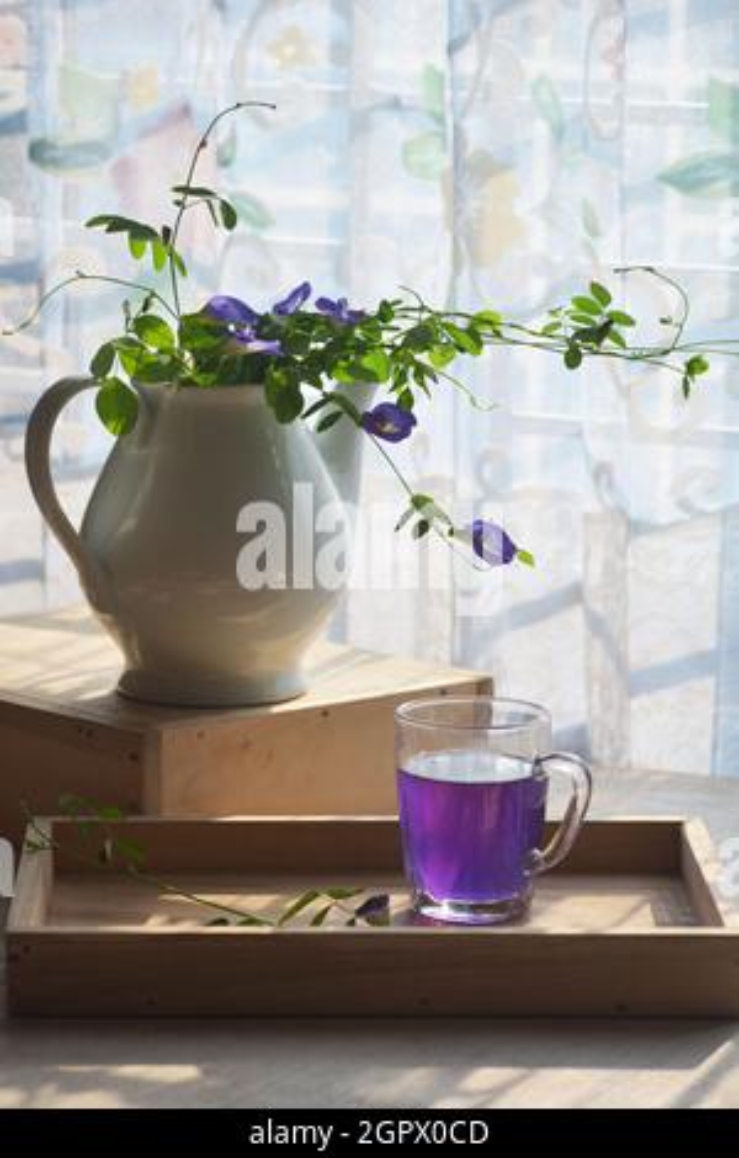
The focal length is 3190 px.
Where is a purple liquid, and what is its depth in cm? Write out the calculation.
Location: (469, 824)
Endpoints: (469, 902), (471, 752)
Apparent size = √((471 − 469)² + (902 − 752)²) = 150 px
Physical size ≈ 8.2 cm
Depth = focal length × physical size ÷ apparent size = 3190 × 8.2 ÷ 150 = 174.4 cm
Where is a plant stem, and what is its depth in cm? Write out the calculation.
Location: (188, 183)
Endpoints: (176, 314), (230, 104)
Apparent size = √((230 − 176)² + (314 − 104)²) = 217 px
Physical size ≈ 13.1 cm
Depth = focal length × physical size ÷ apparent size = 3190 × 13.1 ÷ 217 = 192.6 cm
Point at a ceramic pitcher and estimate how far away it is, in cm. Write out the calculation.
Location: (200, 543)
Endpoints: (139, 388), (264, 700)
Apparent size = √((264 − 139)² + (700 − 388)²) = 336 px
Physical size ≈ 20.3 cm
Depth = focal length × physical size ÷ apparent size = 3190 × 20.3 ÷ 336 = 192.7 cm
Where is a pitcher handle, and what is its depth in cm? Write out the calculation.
Location: (45, 474)
Endpoints: (45, 392), (87, 587)
Apparent size = √((87 − 45)² + (587 − 392)²) = 199 px
Physical size ≈ 12.1 cm
Depth = focal length × physical size ÷ apparent size = 3190 × 12.1 ÷ 199 = 194.0 cm
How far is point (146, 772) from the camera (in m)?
1.909
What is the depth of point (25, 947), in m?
1.658
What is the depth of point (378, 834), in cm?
186.2
